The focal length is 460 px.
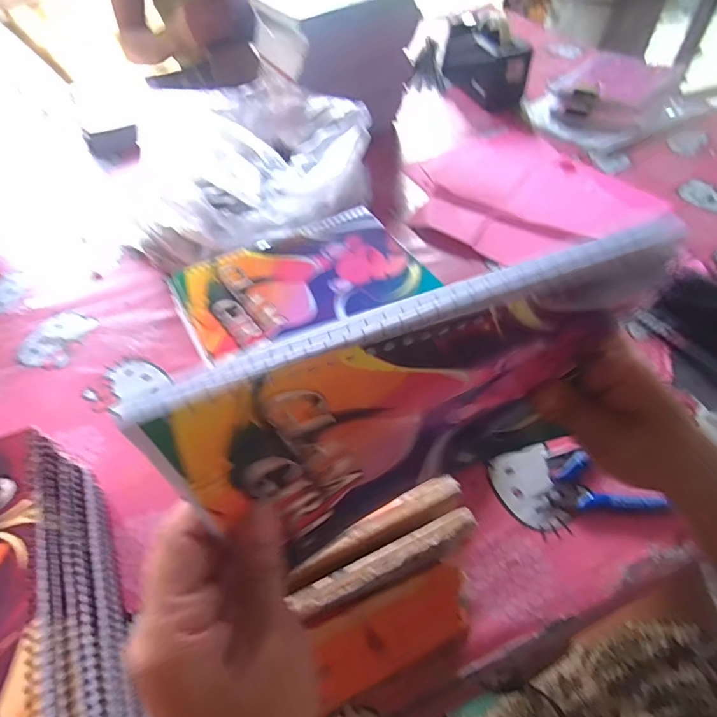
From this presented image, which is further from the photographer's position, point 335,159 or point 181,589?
point 335,159

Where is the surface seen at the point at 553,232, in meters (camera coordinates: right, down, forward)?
(0.251, -0.162, 0.593)

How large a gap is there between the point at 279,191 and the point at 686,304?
0.45m

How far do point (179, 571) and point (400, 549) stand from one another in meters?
0.14

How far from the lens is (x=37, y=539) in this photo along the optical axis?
0.27 m

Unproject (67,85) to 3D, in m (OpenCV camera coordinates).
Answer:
(-0.903, -0.850, 1.432)

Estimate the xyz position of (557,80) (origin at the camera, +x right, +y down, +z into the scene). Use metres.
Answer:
(0.384, -0.536, 0.889)

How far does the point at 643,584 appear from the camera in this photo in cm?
34.9

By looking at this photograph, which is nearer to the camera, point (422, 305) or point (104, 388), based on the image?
point (422, 305)

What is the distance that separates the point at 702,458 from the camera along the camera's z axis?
0.24m

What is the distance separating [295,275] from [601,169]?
57.4 cm

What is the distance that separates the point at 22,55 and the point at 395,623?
1827 millimetres

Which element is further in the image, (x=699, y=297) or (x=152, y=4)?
(x=152, y=4)

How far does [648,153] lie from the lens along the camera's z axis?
732mm

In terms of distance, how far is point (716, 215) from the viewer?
62.0 cm

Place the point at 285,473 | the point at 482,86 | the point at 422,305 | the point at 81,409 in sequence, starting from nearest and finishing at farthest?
the point at 422,305 < the point at 285,473 < the point at 81,409 < the point at 482,86

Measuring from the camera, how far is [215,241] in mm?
491

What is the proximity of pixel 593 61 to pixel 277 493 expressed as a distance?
1095mm

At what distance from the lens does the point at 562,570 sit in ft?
1.16

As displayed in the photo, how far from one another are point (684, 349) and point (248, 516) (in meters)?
0.48

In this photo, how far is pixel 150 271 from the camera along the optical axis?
597 millimetres

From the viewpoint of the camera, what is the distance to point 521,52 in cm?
80.6

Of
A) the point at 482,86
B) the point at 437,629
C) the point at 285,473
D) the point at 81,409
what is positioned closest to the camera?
the point at 285,473
